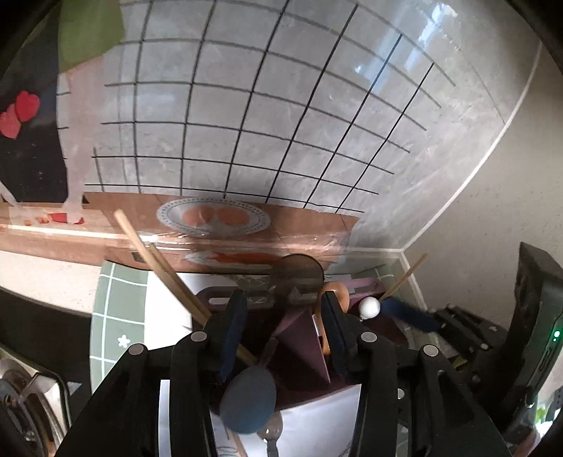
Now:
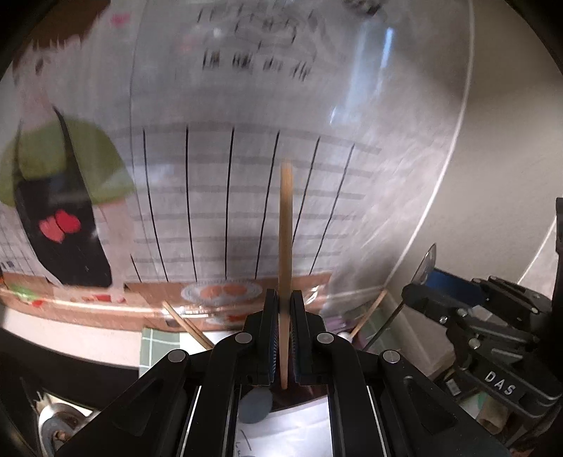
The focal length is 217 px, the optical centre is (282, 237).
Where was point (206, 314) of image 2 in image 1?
[187, 247]
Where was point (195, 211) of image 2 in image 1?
[203, 77]
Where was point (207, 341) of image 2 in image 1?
[183, 287]
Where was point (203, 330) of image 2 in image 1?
[180, 271]
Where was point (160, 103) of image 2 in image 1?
out of view
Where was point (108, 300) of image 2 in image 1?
[64, 220]
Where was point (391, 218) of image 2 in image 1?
[441, 169]
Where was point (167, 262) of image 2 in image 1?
[143, 161]
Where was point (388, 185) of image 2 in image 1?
[451, 129]
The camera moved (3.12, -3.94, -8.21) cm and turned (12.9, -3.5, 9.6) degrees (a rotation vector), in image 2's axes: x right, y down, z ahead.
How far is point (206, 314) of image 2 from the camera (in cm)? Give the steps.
Match in image 1: (187, 247)
Lens distortion: too large to triangulate
Estimated depth: about 29.9 cm
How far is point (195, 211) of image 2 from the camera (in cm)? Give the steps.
Match in image 1: (203, 77)
Lens distortion: too large to triangulate
Estimated depth: about 20.6 cm
